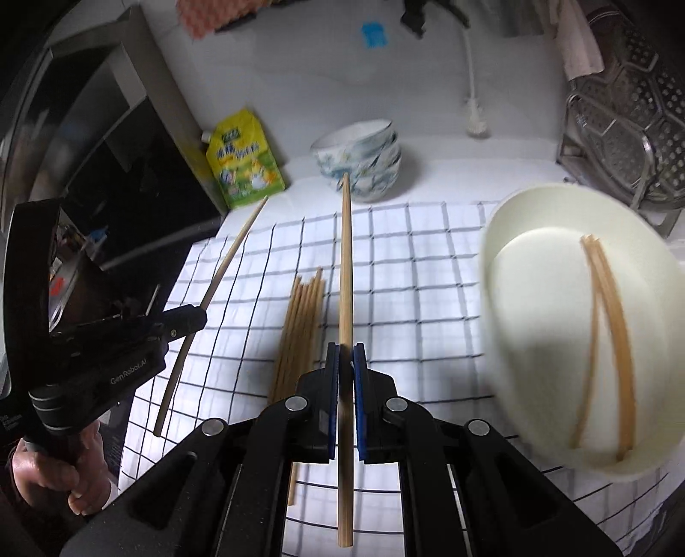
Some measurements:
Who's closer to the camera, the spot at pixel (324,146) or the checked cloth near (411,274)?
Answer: checked cloth near (411,274)
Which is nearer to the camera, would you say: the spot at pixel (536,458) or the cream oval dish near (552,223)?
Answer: spot at pixel (536,458)
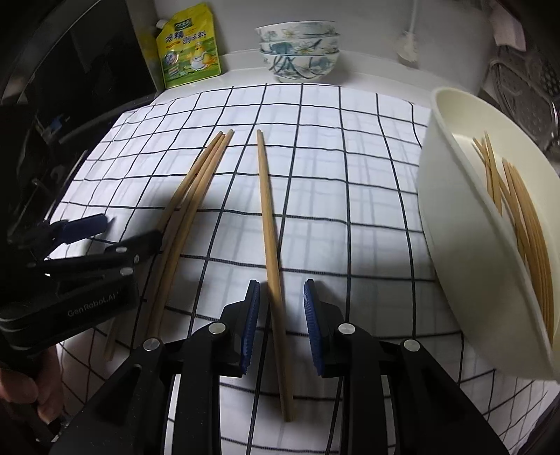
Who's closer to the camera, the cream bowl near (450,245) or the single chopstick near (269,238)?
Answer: cream bowl
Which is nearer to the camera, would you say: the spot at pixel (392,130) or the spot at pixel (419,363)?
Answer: spot at pixel (419,363)
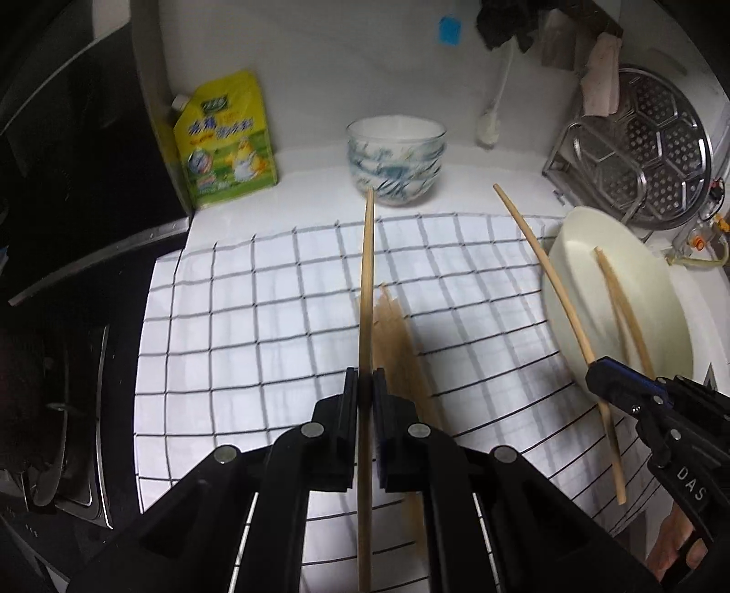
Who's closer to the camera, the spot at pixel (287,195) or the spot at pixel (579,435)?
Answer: spot at pixel (579,435)
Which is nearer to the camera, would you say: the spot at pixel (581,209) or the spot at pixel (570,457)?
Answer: spot at pixel (570,457)
